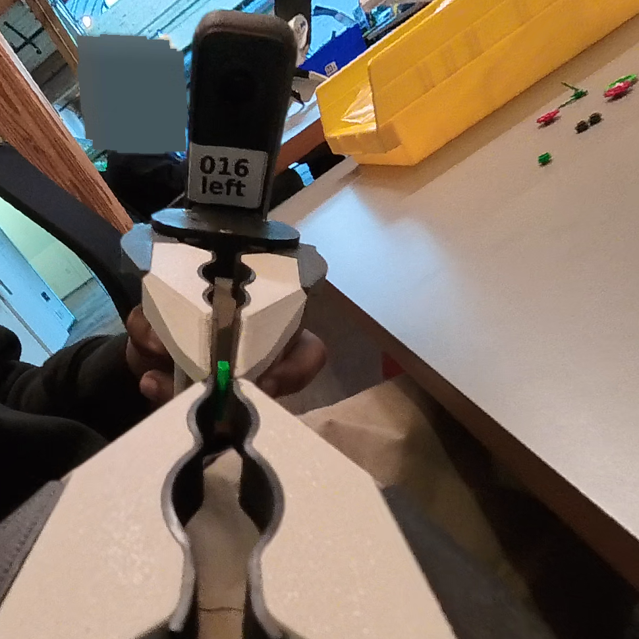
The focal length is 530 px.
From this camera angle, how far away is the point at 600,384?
195 mm

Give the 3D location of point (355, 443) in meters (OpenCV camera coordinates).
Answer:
(0.019, 0.077, 0.320)

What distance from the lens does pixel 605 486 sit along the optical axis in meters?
0.158

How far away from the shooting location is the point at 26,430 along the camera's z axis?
26.9 cm

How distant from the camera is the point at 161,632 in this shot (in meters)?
0.059

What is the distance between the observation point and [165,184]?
6.934 feet

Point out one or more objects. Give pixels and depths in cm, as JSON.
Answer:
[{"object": "yellow bin", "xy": [517, 23], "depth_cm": 57.2}, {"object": "grey table", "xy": [551, 344], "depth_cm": 22.8}]

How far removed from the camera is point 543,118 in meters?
0.475

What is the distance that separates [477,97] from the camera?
585 mm

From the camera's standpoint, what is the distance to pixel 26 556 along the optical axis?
0.220ft
